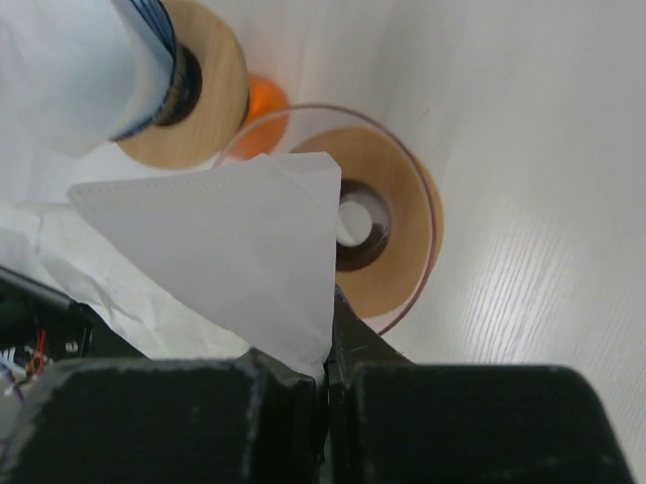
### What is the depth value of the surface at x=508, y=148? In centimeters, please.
approximately 34.7 cm

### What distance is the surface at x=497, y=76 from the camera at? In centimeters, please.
approximately 34.6 cm

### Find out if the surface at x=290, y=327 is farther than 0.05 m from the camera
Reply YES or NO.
YES

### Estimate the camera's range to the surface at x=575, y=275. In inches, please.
approximately 13.3 in

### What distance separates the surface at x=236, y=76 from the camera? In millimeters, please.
approximately 264 mm

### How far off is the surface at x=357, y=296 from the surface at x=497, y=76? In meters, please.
approximately 0.242 m

